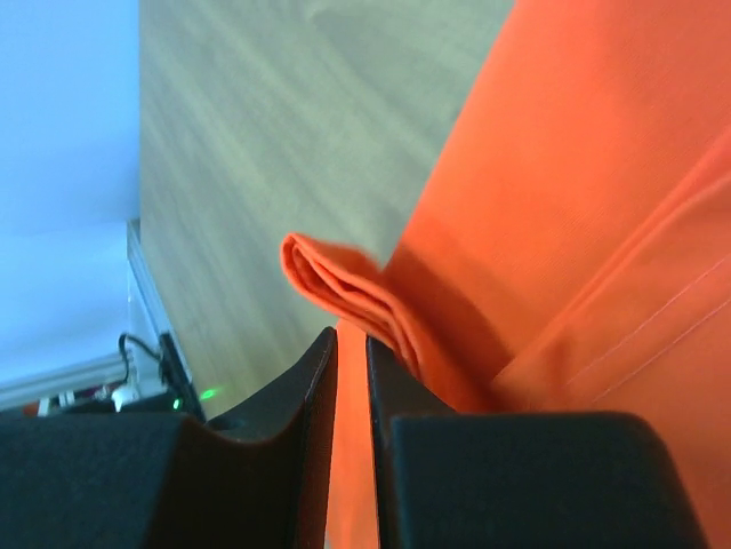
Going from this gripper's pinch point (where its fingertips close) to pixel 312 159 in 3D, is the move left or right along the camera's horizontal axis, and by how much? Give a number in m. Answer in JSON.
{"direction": "left", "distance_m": 0.020}

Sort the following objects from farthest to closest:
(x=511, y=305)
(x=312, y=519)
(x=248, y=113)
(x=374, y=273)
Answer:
(x=248, y=113) > (x=374, y=273) > (x=511, y=305) > (x=312, y=519)

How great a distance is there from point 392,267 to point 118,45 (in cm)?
48.6

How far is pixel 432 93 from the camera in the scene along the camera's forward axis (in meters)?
0.145

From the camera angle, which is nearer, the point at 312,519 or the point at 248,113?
the point at 312,519

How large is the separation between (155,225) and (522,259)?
1.543ft

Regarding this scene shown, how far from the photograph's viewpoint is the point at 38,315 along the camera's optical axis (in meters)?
0.658

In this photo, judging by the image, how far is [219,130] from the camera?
0.981ft

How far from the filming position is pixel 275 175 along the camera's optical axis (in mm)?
243

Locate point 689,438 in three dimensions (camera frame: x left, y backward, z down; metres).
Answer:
(-0.068, -0.094, 0.034)

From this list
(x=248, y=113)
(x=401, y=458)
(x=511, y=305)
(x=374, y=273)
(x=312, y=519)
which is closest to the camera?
(x=401, y=458)

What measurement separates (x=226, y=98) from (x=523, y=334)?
242 mm

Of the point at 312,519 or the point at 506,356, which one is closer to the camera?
the point at 312,519

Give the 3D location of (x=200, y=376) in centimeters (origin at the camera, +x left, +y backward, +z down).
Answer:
(16.8, -44.6, 10.0)

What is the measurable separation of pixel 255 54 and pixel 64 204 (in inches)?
18.33

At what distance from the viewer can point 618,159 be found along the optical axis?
99mm

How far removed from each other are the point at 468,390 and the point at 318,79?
14.5 centimetres

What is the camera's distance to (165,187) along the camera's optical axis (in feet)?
1.434

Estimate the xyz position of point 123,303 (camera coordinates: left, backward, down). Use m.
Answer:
(0.401, -0.730, 0.044)

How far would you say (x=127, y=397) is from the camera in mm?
476

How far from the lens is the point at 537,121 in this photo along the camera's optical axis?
112mm

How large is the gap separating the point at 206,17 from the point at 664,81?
287 mm

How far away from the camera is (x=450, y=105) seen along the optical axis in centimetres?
14.0

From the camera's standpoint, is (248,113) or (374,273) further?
(248,113)

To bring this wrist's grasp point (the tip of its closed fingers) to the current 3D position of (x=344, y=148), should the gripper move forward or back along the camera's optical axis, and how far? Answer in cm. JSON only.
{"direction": "forward", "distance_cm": 4.0}

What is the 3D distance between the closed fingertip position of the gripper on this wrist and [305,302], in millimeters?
96

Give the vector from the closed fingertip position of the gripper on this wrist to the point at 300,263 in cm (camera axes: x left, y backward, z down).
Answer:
(1.8, -1.2, -2.4)
